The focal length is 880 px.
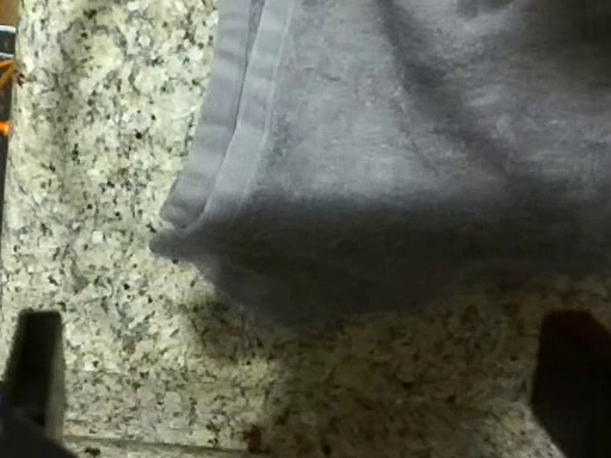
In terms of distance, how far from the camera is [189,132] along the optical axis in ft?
1.884

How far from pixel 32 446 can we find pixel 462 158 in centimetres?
52.5

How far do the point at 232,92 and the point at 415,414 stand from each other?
31.8 cm

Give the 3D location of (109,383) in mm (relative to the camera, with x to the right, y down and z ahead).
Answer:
(-151, 120, 661)

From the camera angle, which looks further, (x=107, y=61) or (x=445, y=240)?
(x=445, y=240)

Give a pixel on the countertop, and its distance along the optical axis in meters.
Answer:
(113, 128), 0.562 meters

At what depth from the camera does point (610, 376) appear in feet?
0.484

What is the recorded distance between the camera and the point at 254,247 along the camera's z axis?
23.65 inches

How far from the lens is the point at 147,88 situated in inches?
21.78

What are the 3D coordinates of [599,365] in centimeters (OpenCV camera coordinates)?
(4.6, 2.2, 15.1)

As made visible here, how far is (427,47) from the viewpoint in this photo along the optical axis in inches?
22.57

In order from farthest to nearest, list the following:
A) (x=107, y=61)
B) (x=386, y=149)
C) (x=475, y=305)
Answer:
(x=475, y=305) > (x=386, y=149) > (x=107, y=61)

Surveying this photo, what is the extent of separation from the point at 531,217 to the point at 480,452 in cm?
23.6

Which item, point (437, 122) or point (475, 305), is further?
point (475, 305)

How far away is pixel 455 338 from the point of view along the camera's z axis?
69.7 cm

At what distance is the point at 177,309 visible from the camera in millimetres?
639

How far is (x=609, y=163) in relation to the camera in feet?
2.073

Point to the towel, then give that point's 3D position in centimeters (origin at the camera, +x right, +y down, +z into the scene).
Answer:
[423, 92], at (7.2, -8.6, 58.2)

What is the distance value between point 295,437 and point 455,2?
35.7 centimetres
